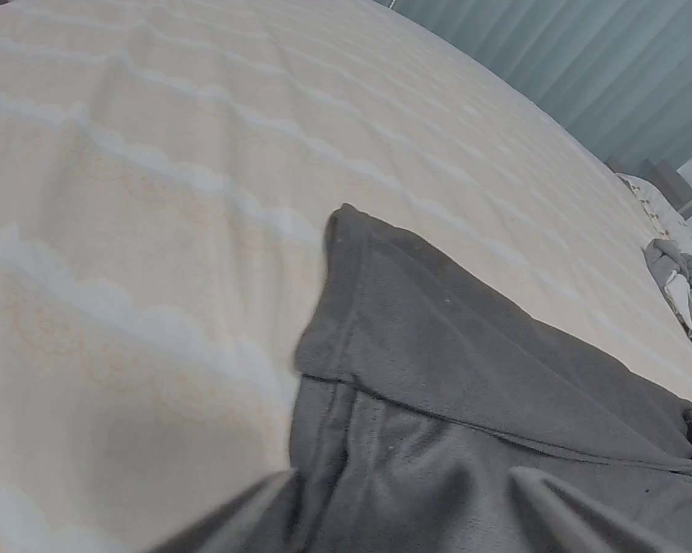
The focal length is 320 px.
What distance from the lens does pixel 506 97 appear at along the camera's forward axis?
70.6 centimetres

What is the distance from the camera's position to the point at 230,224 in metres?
0.14

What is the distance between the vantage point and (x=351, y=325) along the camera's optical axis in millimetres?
127

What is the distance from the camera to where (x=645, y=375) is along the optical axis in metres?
0.22

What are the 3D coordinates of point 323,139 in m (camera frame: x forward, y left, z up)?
(0.216, 0.017, 0.095)

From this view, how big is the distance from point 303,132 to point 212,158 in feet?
0.23

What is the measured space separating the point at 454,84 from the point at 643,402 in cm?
55.7

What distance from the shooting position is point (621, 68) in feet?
3.18

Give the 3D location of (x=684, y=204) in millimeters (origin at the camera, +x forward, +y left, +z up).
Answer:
(1033, -1659, 436)

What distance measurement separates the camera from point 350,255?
0.15m

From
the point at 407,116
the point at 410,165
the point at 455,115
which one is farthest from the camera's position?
the point at 455,115

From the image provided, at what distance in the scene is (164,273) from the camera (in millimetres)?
119

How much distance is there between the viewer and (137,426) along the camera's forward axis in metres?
0.08

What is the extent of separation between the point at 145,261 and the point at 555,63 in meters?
1.66

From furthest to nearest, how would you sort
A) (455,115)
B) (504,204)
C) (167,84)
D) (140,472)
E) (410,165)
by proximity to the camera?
1. (455,115)
2. (504,204)
3. (410,165)
4. (167,84)
5. (140,472)

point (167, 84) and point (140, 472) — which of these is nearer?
point (140, 472)

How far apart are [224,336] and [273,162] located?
11.1cm

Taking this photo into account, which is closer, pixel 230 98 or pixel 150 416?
pixel 150 416

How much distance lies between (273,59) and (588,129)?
1.66m

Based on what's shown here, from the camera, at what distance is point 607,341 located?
221mm

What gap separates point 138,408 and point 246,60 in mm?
278

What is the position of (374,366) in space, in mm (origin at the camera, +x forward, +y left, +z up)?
(119, -11, -35)

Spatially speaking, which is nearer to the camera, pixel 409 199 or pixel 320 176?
pixel 320 176
